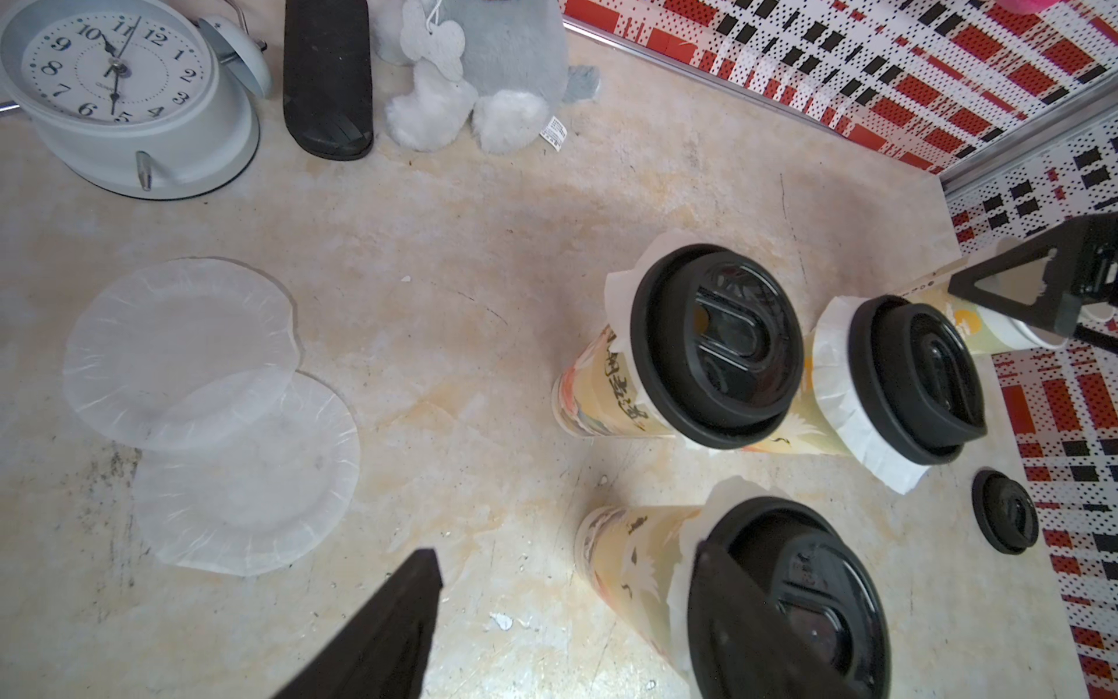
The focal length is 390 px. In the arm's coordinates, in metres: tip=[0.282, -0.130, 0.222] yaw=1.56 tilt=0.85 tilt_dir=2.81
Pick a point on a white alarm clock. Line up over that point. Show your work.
White alarm clock: pixel (126, 88)
Spot straight below the gripper: (465, 514)
Offset right in the image ≈ -0.230 m
Offset up in the image ≈ 0.238 m
Image right, in the arm's axes = (cos(yaw), sin(yaw)) = (cos(1.56), sin(1.56)) = (0.011, 1.000)
Image up, in the arm's axes = (-sin(yaw), cos(yaw)) = (-1.000, 0.011)
Move = offset right × image right + offset up × image up = -0.230 × (0.011, 1.000) + 0.238 × (-1.000, 0.011) = (-0.241, -0.227) m
New position = tip + move = (0.282, -0.130) + (-0.241, -0.227) = (0.041, -0.357) m
Length of the move = √((-0.241)² + (-0.227)²) = 0.331 m
Lined up before moving (within 0.02 m)? 0.331 ≥ 0.02, so no
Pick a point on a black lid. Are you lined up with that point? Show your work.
Black lid: pixel (716, 326)
Spot straight below the gripper: (465, 514)
Offset right in the image ≈ 0.080 m
Offset up in the image ≈ 0.080 m
Image right, in the arm's axes = (cos(yaw), sin(yaw)) = (cos(1.56), sin(1.56)) = (0.011, 1.000)
Image up, in the arm's axes = (-sin(yaw), cos(yaw)) = (-1.000, 0.011)
Move = offset right × image right + offset up × image up = 0.080 × (0.011, 1.000) + 0.080 × (-1.000, 0.011) = (-0.079, 0.081) m
New position = tip + move = (0.282, -0.130) + (-0.079, 0.081) = (0.203, -0.049) m
Length of the move = √((-0.079)² + 0.081²) = 0.113 m
Lined up (within 0.02 m)? 0.113 ≥ 0.02, so no
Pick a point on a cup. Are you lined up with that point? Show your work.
Cup: pixel (634, 544)
Spot straight below the gripper: (465, 514)
Offset right in the image ≈ 0.081 m
Offset up in the image ≈ -0.010 m
Image right, in the arm's axes = (cos(yaw), sin(yaw)) = (cos(1.56), sin(1.56)) = (0.011, 1.000)
Image up, in the arm's axes = (-sin(yaw), cos(yaw)) = (-1.000, 0.011)
Move = offset right × image right + offset up × image up = 0.081 × (0.011, 1.000) + (-0.010) × (-1.000, 0.011) = (0.011, 0.081) m
New position = tip + move = (0.282, -0.130) + (0.011, 0.081) = (0.293, -0.049) m
Length of the move = √(0.011² + 0.081²) = 0.082 m
Lined up (within 0.02 m)? 0.082 ≥ 0.02, so no
